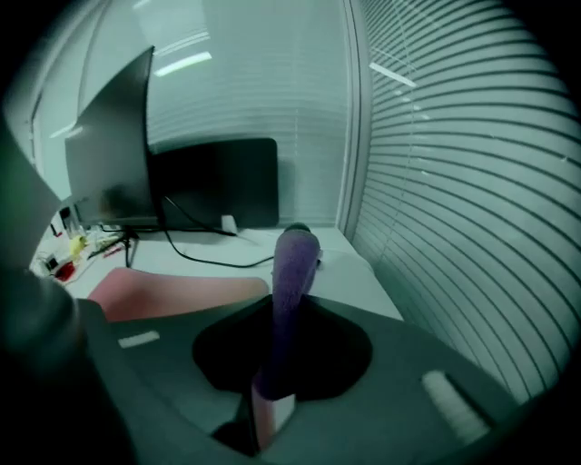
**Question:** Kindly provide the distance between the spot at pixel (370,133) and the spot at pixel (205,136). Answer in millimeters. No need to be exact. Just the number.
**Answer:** 495

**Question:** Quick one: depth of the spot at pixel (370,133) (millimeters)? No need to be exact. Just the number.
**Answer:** 325

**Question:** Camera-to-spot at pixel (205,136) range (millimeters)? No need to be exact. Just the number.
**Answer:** 334

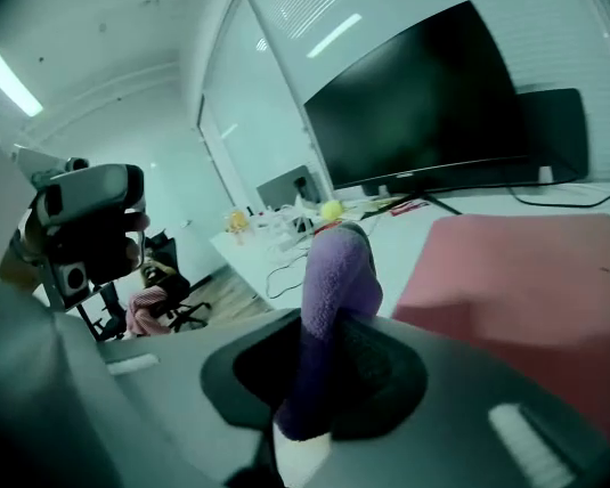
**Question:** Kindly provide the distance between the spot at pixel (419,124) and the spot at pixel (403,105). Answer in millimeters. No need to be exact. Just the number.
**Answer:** 68

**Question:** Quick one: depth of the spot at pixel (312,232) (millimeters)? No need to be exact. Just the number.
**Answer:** 611

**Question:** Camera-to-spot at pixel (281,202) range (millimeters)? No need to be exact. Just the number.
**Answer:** 1425

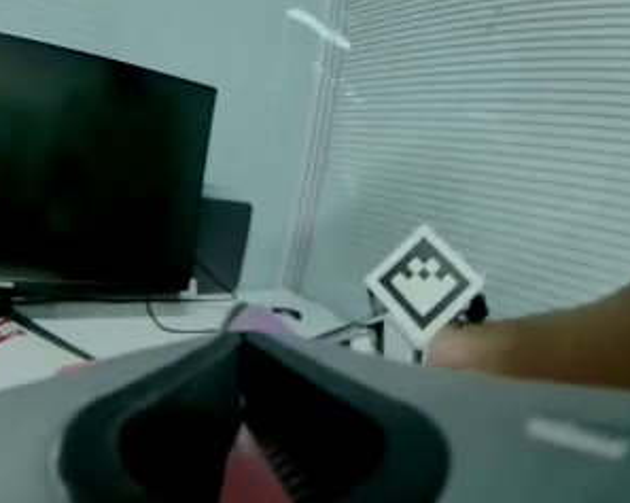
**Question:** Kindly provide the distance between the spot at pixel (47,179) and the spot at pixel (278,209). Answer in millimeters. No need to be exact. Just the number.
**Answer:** 693

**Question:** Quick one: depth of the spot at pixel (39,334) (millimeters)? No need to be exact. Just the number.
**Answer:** 433

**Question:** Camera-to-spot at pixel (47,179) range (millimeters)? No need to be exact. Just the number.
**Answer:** 361

